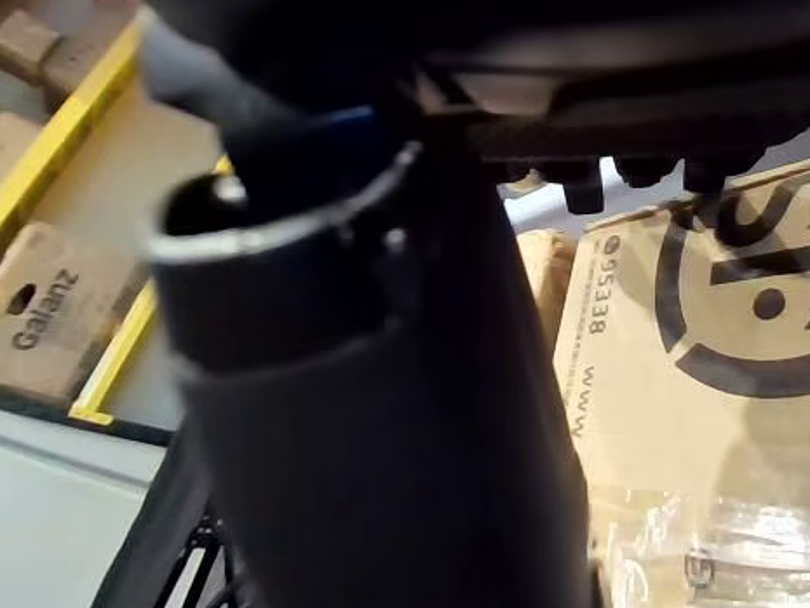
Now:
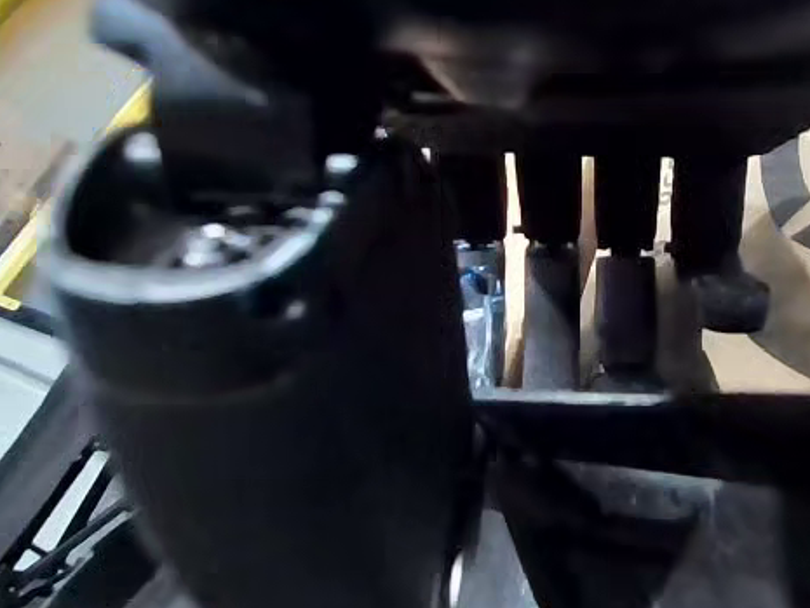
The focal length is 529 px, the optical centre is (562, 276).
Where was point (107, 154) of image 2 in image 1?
on the gripper
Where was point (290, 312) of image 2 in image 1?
on the gripper
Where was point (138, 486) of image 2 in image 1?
on the gripper
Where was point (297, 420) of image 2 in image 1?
on the gripper
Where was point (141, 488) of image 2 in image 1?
on the gripper
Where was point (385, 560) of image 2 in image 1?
on the gripper
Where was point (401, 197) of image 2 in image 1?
on the gripper
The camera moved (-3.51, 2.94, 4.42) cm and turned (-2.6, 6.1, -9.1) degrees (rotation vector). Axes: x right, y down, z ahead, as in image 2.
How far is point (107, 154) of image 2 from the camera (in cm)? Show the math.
Match in image 1: it moves with the camera, so can't triangulate
Depth by eye ≈ 4.6 cm
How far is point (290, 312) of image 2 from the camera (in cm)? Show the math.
Match in image 1: it moves with the camera, so can't triangulate
Depth by eye ≈ 4.4 cm
